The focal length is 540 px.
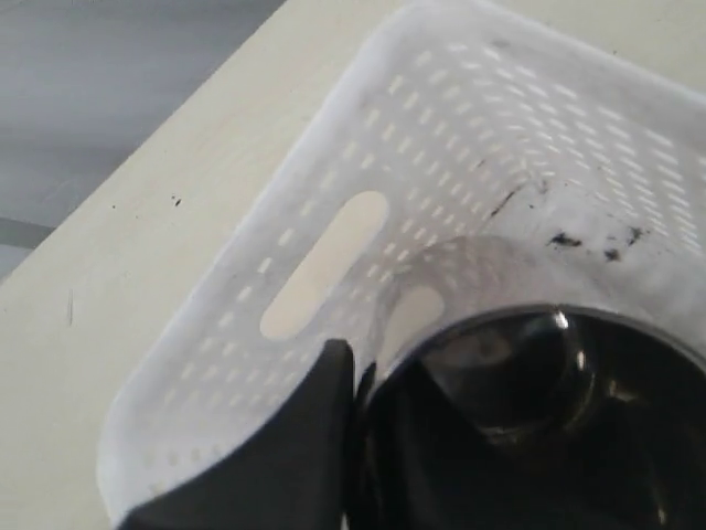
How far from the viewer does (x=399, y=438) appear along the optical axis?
0.08 m

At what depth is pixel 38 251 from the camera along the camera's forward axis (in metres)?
0.38

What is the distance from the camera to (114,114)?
0.54 meters

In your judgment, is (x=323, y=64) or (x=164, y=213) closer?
(x=323, y=64)

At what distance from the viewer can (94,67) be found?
56.9cm

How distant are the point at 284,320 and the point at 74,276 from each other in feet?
0.60

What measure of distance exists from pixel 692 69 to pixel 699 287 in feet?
0.21

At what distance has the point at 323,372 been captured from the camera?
0.321 ft

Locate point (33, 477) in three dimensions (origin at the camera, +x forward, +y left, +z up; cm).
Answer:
(31.3, 18.1, -13.4)

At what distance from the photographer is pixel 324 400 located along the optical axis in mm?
88

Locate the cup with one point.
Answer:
(530, 381)

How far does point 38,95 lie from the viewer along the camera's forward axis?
62.0 cm

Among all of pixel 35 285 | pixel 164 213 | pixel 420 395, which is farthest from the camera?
pixel 35 285

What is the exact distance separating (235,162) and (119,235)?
0.330 ft

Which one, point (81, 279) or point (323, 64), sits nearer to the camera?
point (323, 64)

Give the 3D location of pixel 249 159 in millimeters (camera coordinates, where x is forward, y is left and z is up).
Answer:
(270, 51, 41)

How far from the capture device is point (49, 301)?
0.35 m

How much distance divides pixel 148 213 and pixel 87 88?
33.5 centimetres
